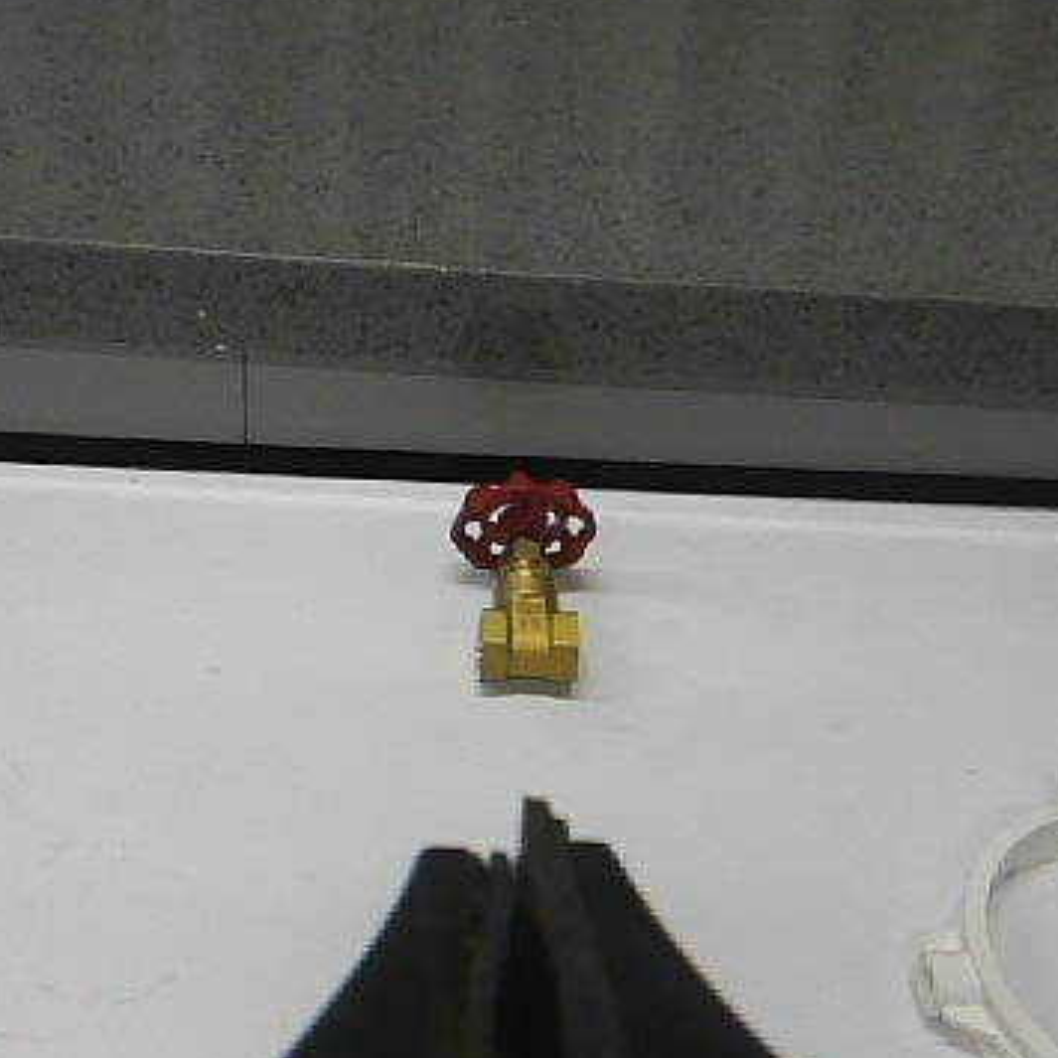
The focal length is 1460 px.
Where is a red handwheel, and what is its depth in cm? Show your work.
Pixel: (511, 508)
Edges: (457, 520), (594, 520)
Span in pixels = 594 - 457 = 137 px
Real span ≈ 5.0 cm
Distance from the camera = focal length * real span / span in pixels = 1460 * 5.0 / 137 = 53.3 cm
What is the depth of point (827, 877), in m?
0.447
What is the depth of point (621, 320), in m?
0.542
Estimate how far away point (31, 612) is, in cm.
51.3
